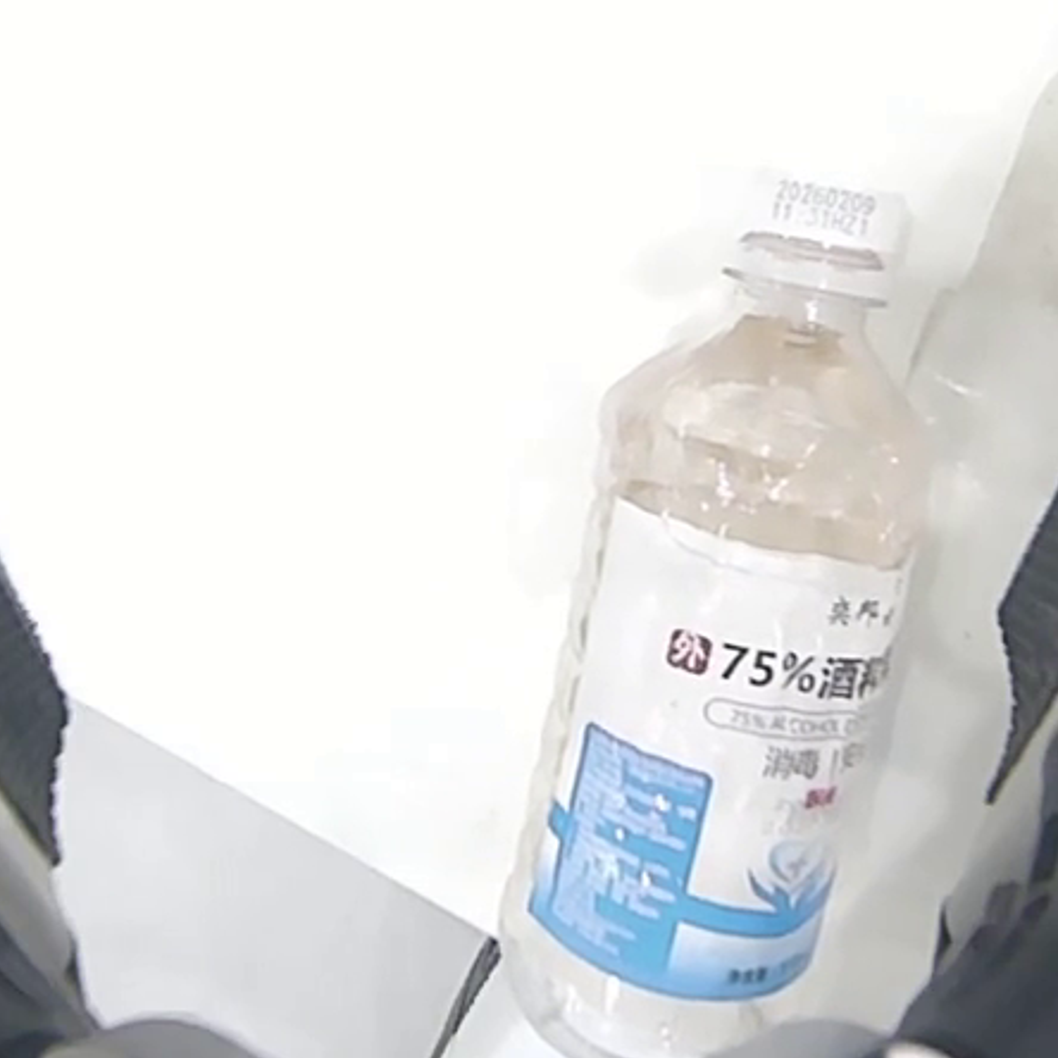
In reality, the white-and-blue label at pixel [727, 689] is 50 millimeters wide.
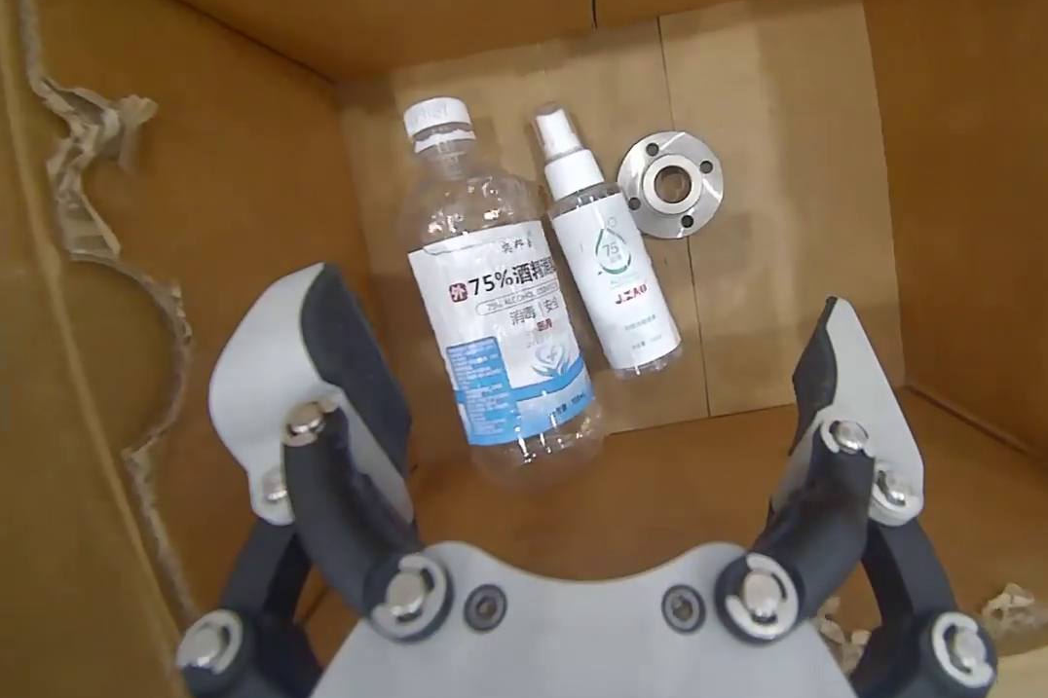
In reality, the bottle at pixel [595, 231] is 36 millimeters wide.
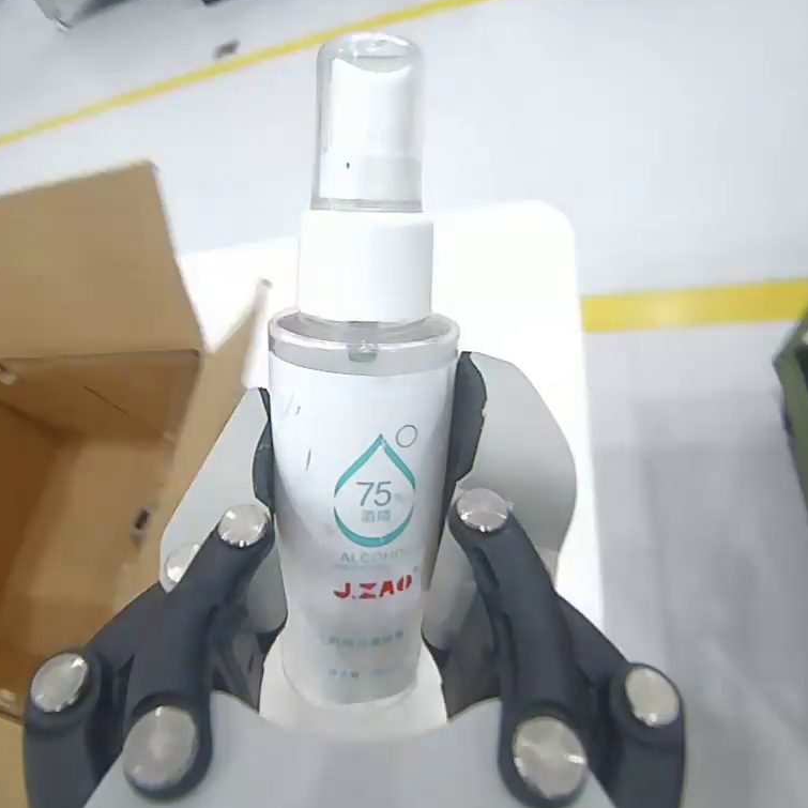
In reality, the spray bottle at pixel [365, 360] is 37 millimeters wide.
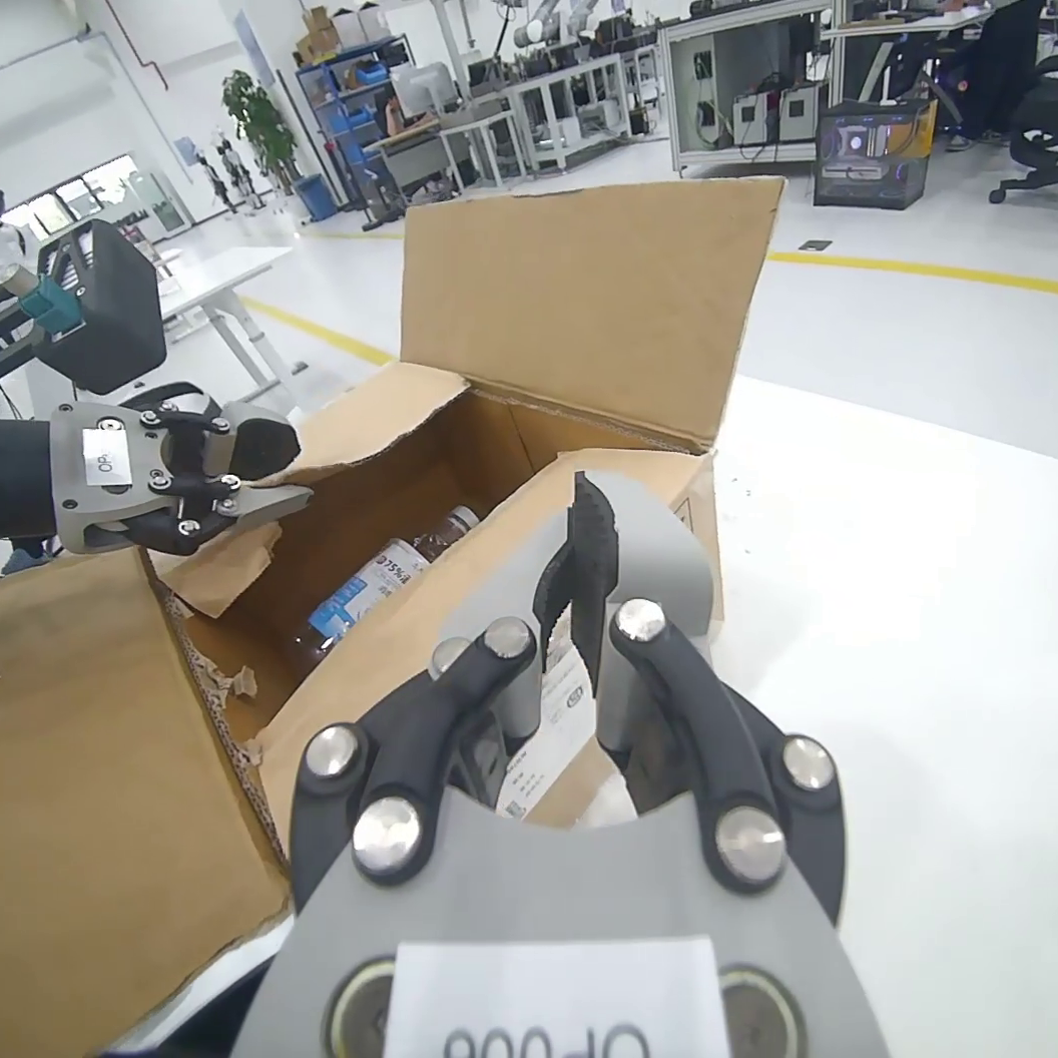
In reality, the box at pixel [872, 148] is 512 millimeters wide.
